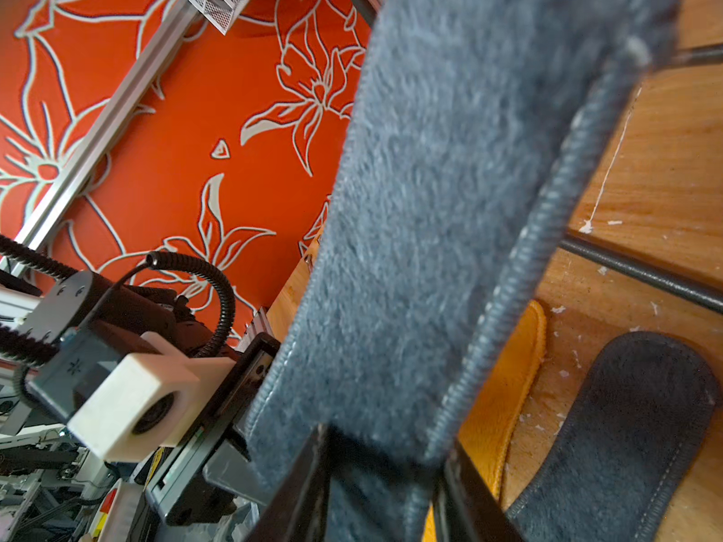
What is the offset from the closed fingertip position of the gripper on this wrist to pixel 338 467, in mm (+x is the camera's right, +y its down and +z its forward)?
(-13, 6, -5)

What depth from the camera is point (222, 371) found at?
0.19 metres

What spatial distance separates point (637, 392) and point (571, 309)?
0.227 ft

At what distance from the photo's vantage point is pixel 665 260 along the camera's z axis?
0.21 m

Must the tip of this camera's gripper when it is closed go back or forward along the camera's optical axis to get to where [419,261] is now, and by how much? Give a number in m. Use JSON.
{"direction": "back", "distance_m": 0.025}

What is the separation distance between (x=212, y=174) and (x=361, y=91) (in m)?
0.70

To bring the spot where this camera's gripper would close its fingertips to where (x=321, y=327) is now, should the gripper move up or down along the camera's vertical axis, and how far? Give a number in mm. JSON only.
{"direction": "up", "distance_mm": 33}

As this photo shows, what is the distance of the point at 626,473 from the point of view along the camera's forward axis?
6.86 inches

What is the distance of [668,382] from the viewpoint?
0.584 feet

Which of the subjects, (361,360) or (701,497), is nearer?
(361,360)

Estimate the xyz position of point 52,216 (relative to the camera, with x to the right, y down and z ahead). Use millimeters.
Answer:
(-548, -91, 573)

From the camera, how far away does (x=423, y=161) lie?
0.214 feet

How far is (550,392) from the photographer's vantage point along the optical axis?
0.739 feet

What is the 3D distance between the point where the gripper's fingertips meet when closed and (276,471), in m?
0.04

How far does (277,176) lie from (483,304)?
0.74 metres

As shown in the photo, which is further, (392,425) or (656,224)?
(656,224)

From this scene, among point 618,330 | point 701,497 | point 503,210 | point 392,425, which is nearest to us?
point 503,210

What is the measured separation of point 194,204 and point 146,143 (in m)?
0.13

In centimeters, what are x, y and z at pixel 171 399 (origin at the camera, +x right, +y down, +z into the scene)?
(-9.0, 5.7, 15.2)

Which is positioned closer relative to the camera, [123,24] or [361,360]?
[361,360]

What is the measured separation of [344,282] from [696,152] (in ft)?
1.03

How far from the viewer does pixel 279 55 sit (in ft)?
2.20

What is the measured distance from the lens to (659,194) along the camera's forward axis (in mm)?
228

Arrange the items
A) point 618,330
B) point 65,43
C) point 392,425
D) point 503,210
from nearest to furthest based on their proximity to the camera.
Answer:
point 503,210 < point 392,425 < point 618,330 < point 65,43

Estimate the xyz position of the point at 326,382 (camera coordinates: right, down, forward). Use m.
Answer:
(-0.010, 0.031, 0.092)

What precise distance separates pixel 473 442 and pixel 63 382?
0.26 m

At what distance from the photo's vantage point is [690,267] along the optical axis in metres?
0.20
